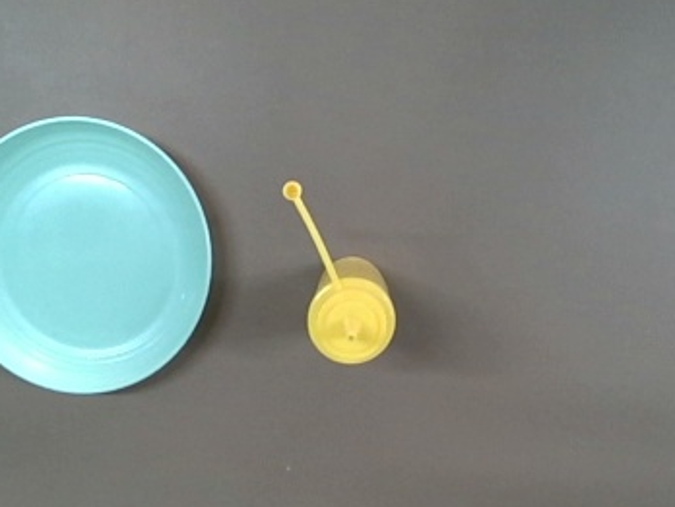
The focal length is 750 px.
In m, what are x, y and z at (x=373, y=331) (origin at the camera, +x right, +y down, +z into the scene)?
(0.018, 0.041, 0.400)

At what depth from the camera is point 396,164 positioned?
1.782ft

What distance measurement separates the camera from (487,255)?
21.48 inches

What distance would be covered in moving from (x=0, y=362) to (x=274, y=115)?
27.1cm

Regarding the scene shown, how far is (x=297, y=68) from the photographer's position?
1.773ft

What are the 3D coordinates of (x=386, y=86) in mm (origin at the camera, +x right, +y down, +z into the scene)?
(33, -116, 540)

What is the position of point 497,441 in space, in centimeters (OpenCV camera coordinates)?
(11.7, 13.9, 55.4)

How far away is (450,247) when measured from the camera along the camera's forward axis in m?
0.546

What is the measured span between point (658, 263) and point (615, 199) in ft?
0.179

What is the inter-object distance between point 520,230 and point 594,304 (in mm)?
74

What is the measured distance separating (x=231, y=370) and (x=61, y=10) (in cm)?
29.1

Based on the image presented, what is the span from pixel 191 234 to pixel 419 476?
0.247 meters

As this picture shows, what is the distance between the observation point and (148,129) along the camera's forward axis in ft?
1.790

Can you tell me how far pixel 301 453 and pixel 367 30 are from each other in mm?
310

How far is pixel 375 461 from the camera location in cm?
55.8

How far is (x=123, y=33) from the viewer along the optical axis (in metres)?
0.541

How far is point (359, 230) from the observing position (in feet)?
1.793

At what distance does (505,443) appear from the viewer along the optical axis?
55.4 cm
